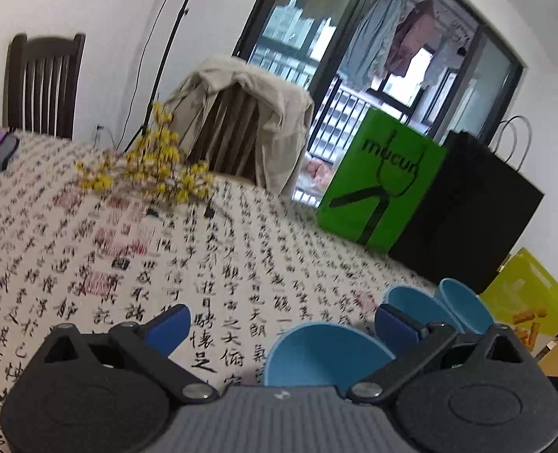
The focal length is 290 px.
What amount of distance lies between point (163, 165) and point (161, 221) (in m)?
0.11

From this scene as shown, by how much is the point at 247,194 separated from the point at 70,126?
87.4 cm

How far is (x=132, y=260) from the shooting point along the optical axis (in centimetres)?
33.7

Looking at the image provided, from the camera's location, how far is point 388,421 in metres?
0.05

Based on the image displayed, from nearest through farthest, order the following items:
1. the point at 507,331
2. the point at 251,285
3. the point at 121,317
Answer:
the point at 507,331
the point at 121,317
the point at 251,285

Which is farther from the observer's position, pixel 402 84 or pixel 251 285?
pixel 402 84

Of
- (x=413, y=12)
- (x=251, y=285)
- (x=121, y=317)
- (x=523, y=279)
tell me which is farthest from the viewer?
(x=413, y=12)

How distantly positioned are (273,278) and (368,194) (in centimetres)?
28.5

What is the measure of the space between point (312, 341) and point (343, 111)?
389.8 centimetres

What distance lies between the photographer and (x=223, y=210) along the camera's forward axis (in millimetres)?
531

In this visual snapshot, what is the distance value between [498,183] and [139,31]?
185.7cm

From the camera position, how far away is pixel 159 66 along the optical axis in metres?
1.39

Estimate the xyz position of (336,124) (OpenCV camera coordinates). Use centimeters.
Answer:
(78.3, -139.6, 374.5)

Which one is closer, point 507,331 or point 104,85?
point 507,331

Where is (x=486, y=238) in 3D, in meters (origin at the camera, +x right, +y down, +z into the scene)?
(0.472, 0.024, 0.536)

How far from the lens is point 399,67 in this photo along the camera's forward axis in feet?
9.51

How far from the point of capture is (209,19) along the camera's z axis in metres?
1.36

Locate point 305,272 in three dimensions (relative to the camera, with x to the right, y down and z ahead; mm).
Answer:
(43, 75, 466)

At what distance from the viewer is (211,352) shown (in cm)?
27.8

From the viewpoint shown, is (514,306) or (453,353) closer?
(453,353)

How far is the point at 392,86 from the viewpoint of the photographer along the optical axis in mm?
3503

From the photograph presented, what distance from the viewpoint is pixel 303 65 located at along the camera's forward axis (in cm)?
190.5

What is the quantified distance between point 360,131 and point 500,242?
41.3 centimetres
